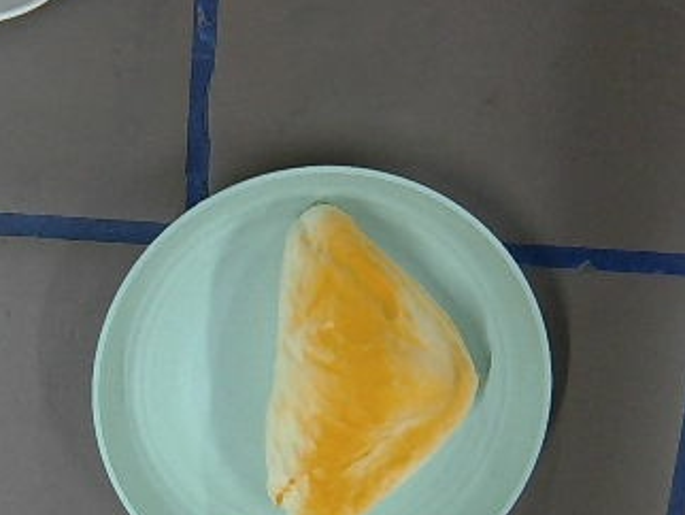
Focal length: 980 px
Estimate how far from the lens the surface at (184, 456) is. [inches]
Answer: approximately 17.2 in
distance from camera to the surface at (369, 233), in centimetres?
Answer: approximately 43.0 cm
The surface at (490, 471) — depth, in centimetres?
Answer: approximately 45.0 cm
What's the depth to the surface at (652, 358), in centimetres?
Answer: approximately 46.9 cm
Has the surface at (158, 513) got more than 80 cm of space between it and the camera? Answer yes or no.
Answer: no
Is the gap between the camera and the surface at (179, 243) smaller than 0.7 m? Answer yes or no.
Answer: yes
